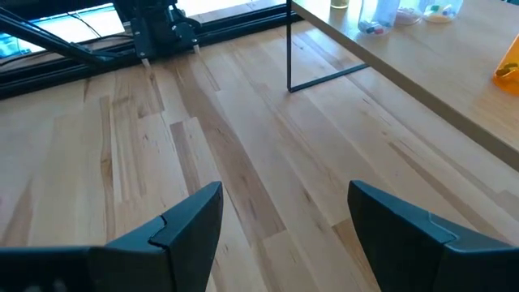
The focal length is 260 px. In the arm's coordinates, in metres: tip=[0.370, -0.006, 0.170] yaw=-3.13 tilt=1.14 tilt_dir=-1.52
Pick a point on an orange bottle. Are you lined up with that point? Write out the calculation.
Orange bottle: pixel (505, 78)
Going straight down, the gripper lands: below the picture
Offset right in the picture ≈ 0.169 m
Offset up in the picture ≈ 0.111 m
Picture right, in the arm's axes = (cos(yaw), sin(yaw)) = (cos(-3.13), sin(-3.13)) = (-1.000, -0.012)
Picture up, in the arm's axes = (-sin(yaw), cos(yaw)) = (0.012, -1.000)
Move = offset right × picture right + offset up × picture up = 0.169 × (-1.000, -0.012) + 0.111 × (0.012, -1.000) = (-0.168, -0.113) m
New position = tip + move = (0.370, -0.006) + (-0.168, -0.113) = (0.202, -0.119) m
Length of the move = √((-0.168)² + (-0.113)²) = 0.202 m
Lined up (within 0.02 m)? 0.202 ≥ 0.02, so no
